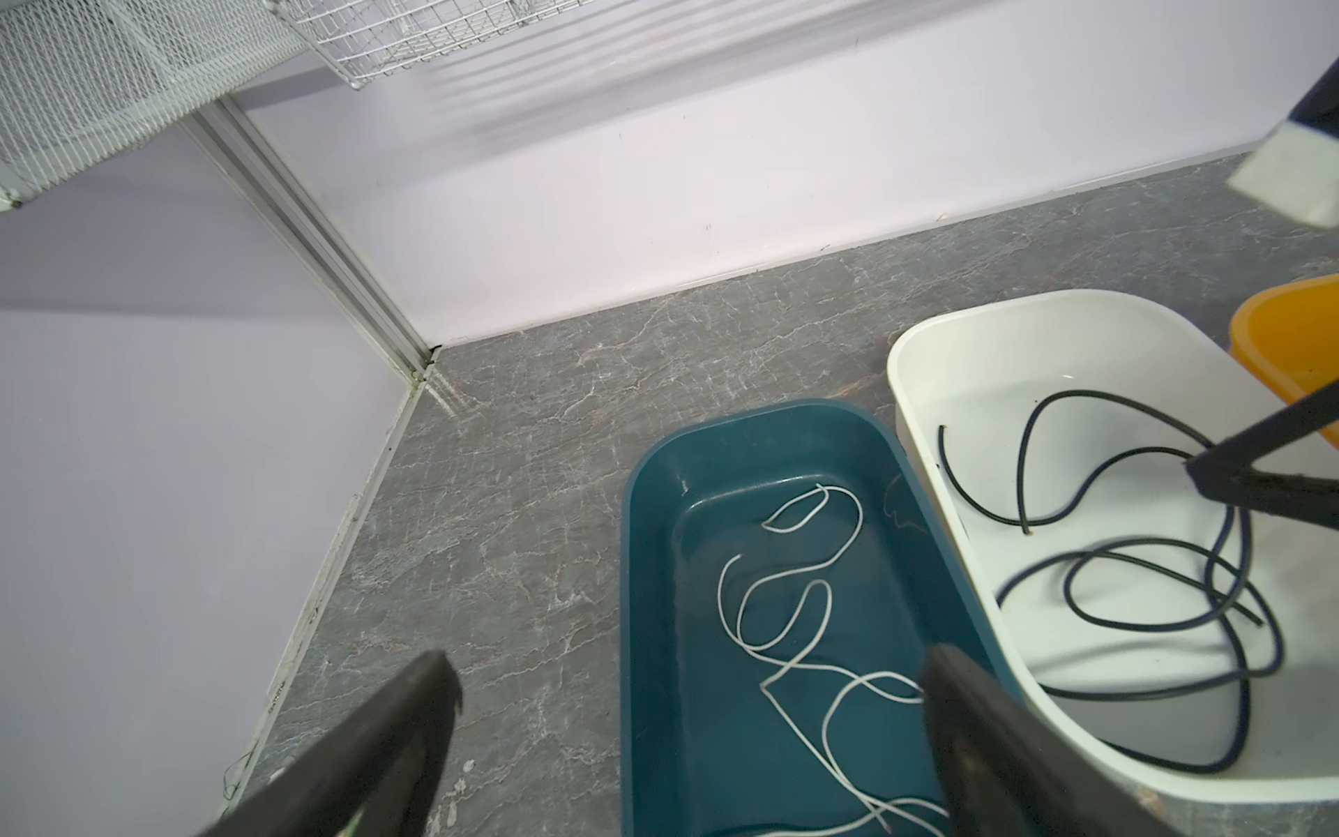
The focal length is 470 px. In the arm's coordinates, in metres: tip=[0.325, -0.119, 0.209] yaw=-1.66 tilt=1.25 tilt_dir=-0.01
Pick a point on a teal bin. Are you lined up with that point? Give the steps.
Teal bin: at (722, 774)
Going straight down, the gripper lands at: (767, 815)
Gap right in the image: about -0.021 m
Gap up in the image: about 0.016 m
Image right, in the arm's axes = (cos(yaw), sin(yaw)) = (cos(-1.66), sin(-1.66)) = (-0.089, -0.996)
Image up, in the arm's axes = (-sin(yaw), cos(yaw)) = (0.996, -0.089)
Move = gap right * image right + gap up * image up = -0.021 * (-0.089, -0.996) + 0.016 * (0.996, -0.089) = (0.018, 0.019) m
Target = tip + move = (0.325, -0.119) + (0.018, 0.019) = (0.343, -0.100) m
Length of the move = sqrt(0.018^2 + 0.019^2) = 0.026 m
Lined up (within 0.02 m)? 0.026 >= 0.02, so no
